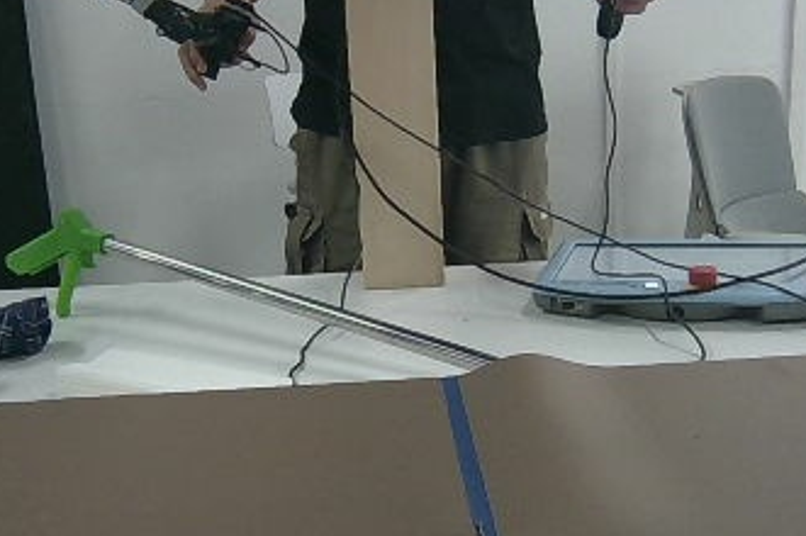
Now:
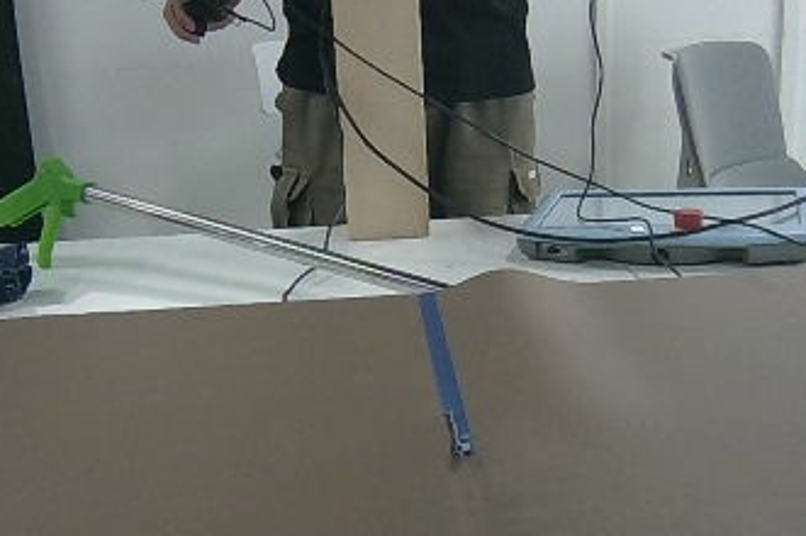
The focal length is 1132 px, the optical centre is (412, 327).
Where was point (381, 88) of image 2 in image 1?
[397, 142]
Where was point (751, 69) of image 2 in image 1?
[761, 105]
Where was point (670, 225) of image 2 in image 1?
[685, 282]
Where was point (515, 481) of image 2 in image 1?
out of view
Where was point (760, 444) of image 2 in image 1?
out of view
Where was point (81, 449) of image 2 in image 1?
out of view
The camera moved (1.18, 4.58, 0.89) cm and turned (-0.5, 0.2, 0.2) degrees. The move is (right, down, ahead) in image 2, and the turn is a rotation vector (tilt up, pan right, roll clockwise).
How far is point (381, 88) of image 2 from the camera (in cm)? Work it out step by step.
Same point in image 1: (397, 142)
Lens distortion: small
Without the rotation = (397, 142) rotated by (0.5, -0.2, -0.2) degrees = (392, 132)
Shift in y = 132 − 88 = 44 px
Pixels from centre = 132 − 327 = -195 px
Depth = (focal length × move down − pixels from centre × move ahead) ÷ shift = (1132 × 4.58 − (-195) × 0.89) ÷ 44 = (5184.56 − (-173.55)) ÷ 44 = 5358.11 ÷ 44 = 121.8 cm
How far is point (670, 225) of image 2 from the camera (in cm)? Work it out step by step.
Same point in image 1: (685, 282)
Lens distortion: small
Without the rotation = (685, 282) rotated by (0.5, -0.2, -0.2) degrees = (681, 271)
Shift in y = 271 − 225 = 46 px
Pixels from centre = 271 − 327 = -56 px
Depth = (focal length × move down − pixels from centre × move ahead) ÷ shift = (1132 × 4.58 − (-56) × 0.89) ÷ 46 = (5184.56 − (-49.84)) ÷ 46 = 5234.4 ÷ 46 = 113.8 cm
